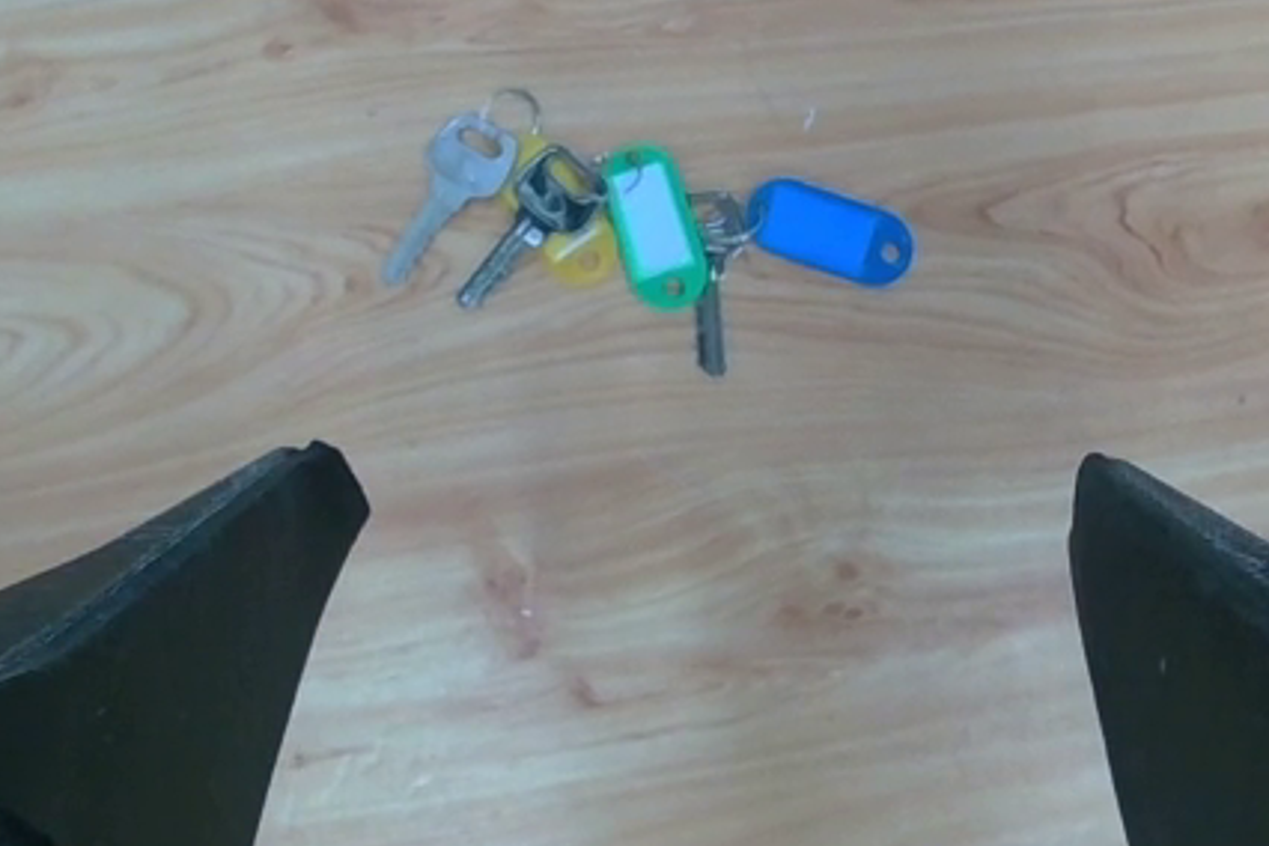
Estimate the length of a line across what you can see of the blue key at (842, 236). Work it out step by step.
Real size ~ 4.9 cm
Edges: (748, 203), (911, 261)
Size in pixels = sqrt((911 - 748)**2 + (261 - 203)**2) = 173 px
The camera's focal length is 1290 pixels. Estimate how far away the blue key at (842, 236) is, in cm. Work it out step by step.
Distance from the camera = focal length * real size / size in pixels = 1290 * 4.9 / 173 = 36.5 cm
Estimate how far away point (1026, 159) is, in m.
0.37
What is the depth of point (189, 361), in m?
0.36
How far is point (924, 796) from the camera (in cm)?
34.2
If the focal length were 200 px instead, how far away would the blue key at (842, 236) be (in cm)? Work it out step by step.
Distance from the camera = focal length * real size / size in pixels = 200 * 4.9 / 173 = 5.7 cm
